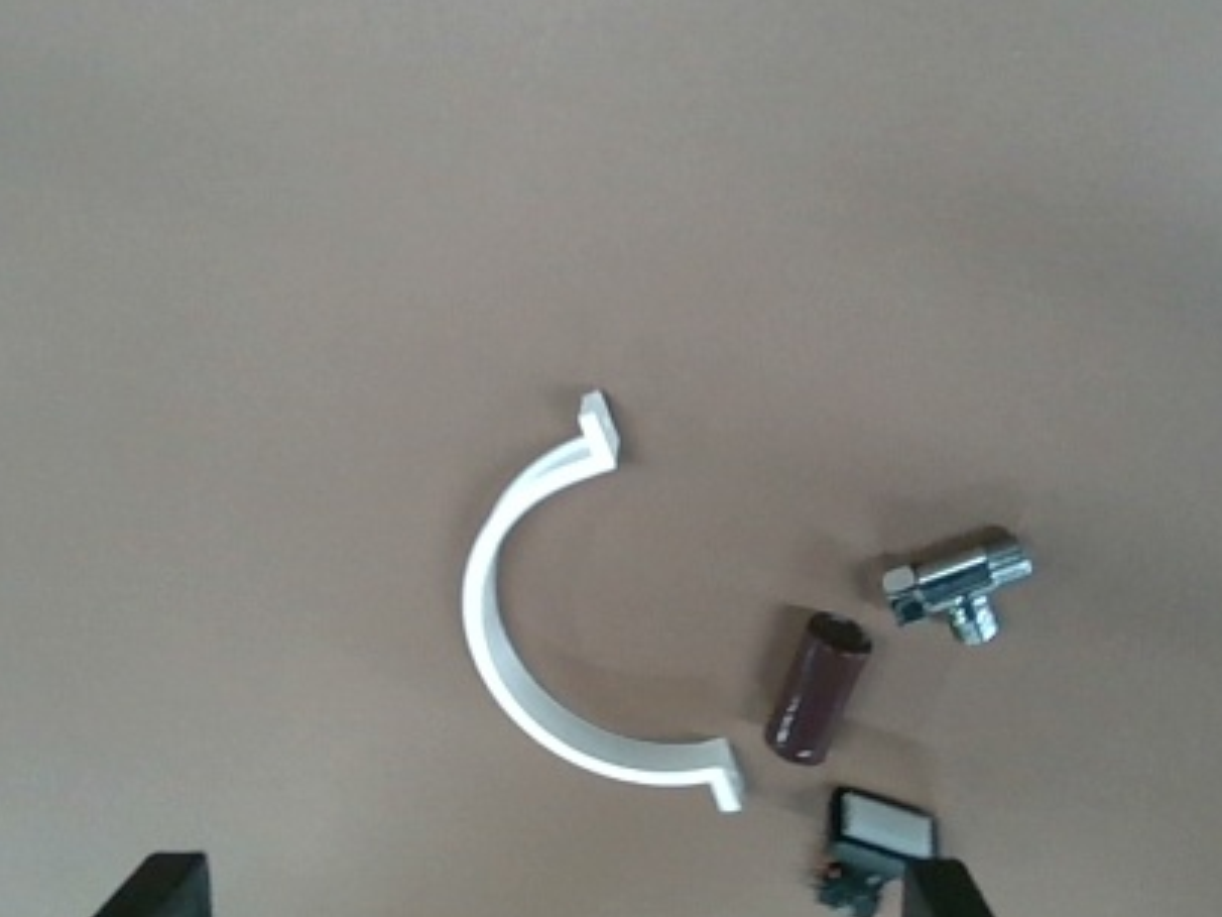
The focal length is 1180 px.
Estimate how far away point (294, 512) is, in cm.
52.5
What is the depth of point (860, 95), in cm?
42.8
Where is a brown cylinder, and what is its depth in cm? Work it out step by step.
Position in the image: (833, 655)
Edges: (786, 757), (847, 621)
Apparent span = √((847 − 786)² + (757 − 621)²) = 149 px
Real span ≈ 6.4 cm
Distance from the camera = focal length × real span / apparent span = 1180 × 6.4 / 149 = 50.7 cm
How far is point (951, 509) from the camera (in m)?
0.48
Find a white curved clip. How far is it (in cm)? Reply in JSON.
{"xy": [636, 761], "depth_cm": 52.9}
